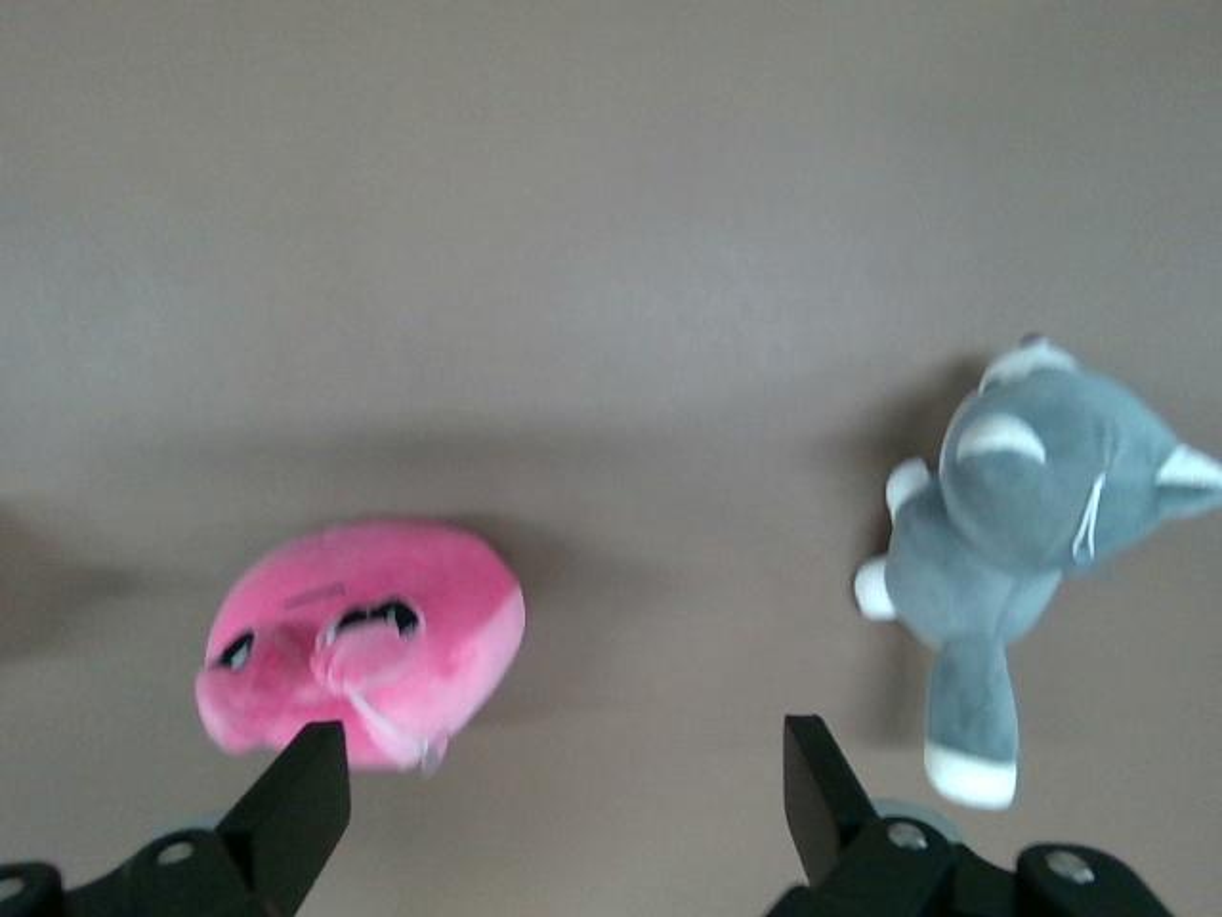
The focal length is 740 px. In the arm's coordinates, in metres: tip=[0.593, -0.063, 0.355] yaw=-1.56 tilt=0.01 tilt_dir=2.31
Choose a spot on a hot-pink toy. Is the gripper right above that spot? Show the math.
Hot-pink toy: pixel (379, 625)
Spot straight below the gripper: (600, 484)
Error right in the image: about -0.100 m
Error up in the image: about -0.039 m
Image right, in the arm's axes = (cos(yaw), sin(yaw)) = (cos(-1.56), sin(-1.56)) = (0.011, -1.000)
Image up, in the arm's axes = (-sin(yaw), cos(yaw)) = (1.000, 0.011)
Move = error right * image right + error up * image up = -0.100 * (0.011, -1.000) + (-0.039) * (1.000, 0.011) = (-0.040, 0.100) m
Target = tip + move = (0.593, -0.063) + (-0.040, 0.100) = (0.553, 0.037) m
Distance to move = sqrt((-0.040)^2 + 0.100^2) = 0.108 m
Lined up (within 0.02 m)? 0.108 >= 0.02, so no
